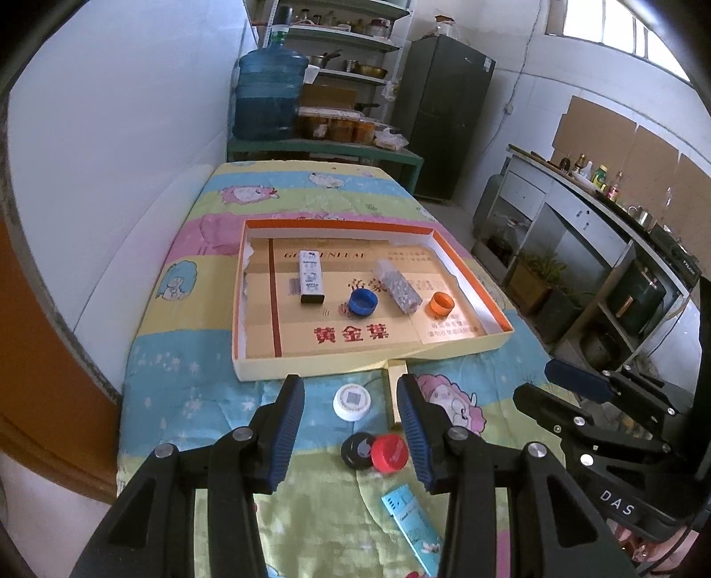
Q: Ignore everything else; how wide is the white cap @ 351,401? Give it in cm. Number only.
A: 3.2
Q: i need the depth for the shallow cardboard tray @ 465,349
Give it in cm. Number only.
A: 26.8
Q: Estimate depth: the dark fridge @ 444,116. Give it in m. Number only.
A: 1.621
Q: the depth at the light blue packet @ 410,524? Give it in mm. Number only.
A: 145
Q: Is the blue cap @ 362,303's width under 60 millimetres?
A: yes
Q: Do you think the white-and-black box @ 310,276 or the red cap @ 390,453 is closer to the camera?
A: red cap
